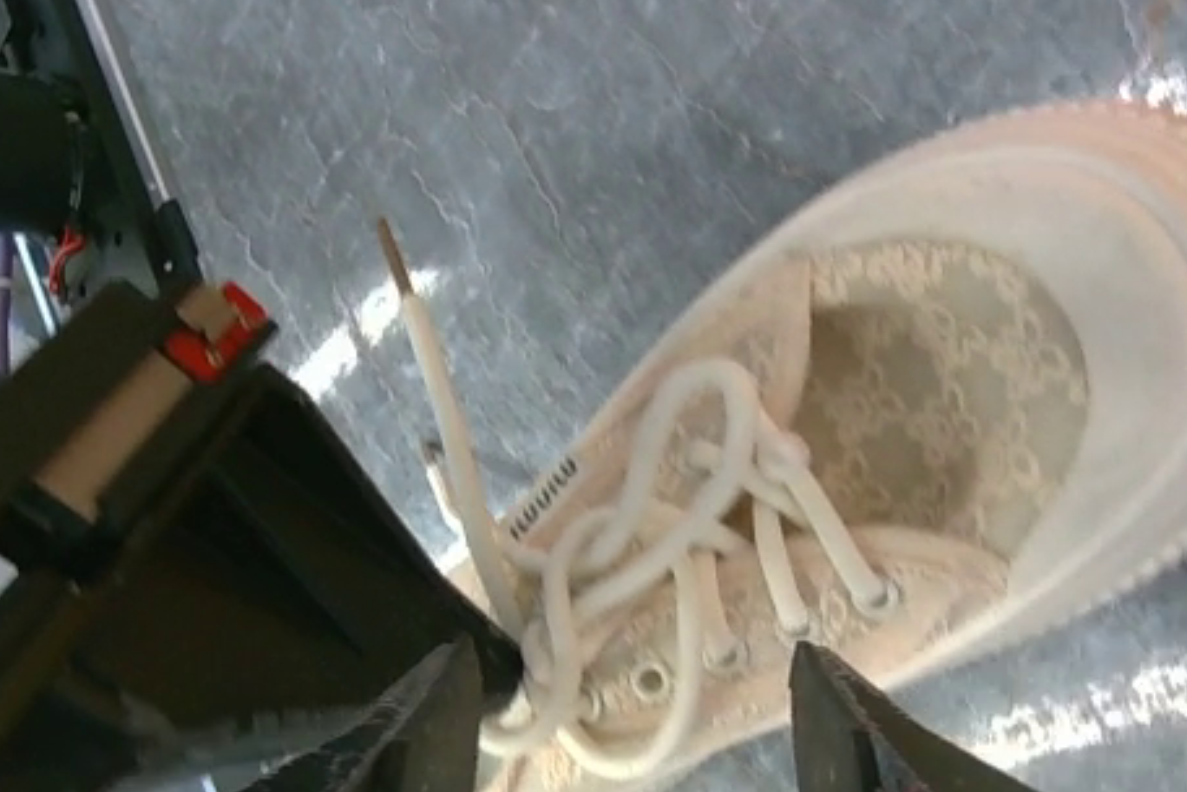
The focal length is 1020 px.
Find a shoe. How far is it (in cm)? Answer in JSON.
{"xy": [1032, 355], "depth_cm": 16.7}
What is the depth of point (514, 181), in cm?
29.2
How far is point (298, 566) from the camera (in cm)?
16.9
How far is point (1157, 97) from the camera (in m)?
0.192
